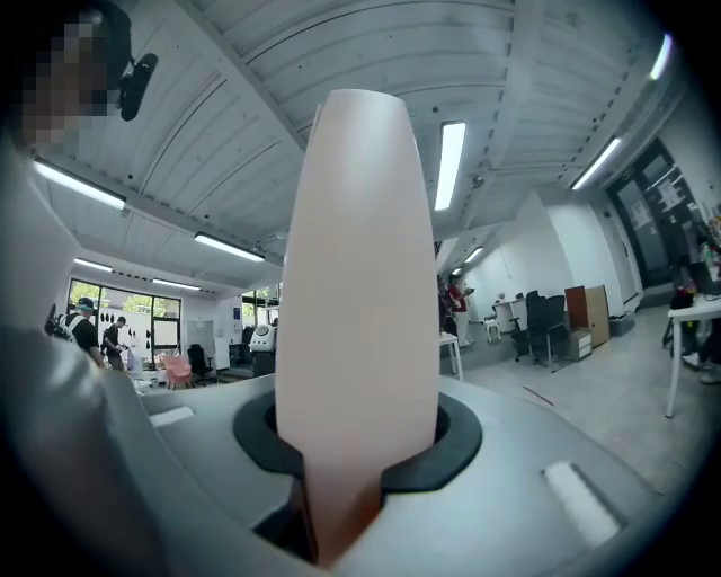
Which one is more in the foreground, the surface at 441,203 or the surface at 472,371? -> the surface at 441,203
what depth is the surface at 514,236 at
Roughly is fine. -> 3.0 meters
depth from camera for the surface at 495,267
Roughly is fine. -> 4.0 meters
Report the point-to-point distance between the surface at 472,371 and the surface at 441,203. Roughly is fine. -> 2.9 meters
what is distance of the surface at 250,300 to the camera
Roughly is fine. -> 5.8 meters
For this image, determine the depth of the surface at 254,183. Roughly is fine. -> 1.6 meters
